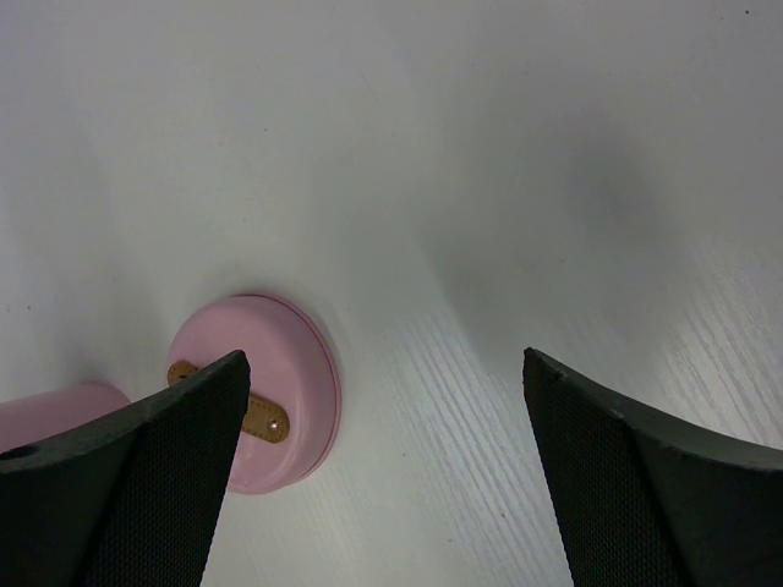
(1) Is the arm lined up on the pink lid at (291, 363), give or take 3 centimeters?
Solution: No
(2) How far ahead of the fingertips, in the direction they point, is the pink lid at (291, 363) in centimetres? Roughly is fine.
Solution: 4
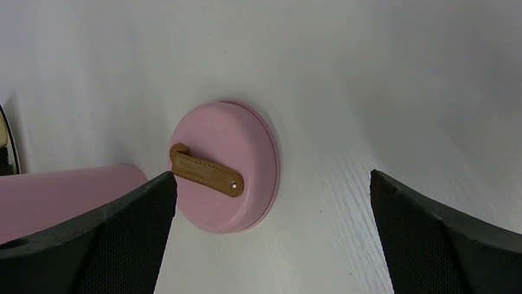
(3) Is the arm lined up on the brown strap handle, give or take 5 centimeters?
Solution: No
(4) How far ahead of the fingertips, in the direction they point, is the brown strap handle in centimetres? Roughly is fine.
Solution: 6
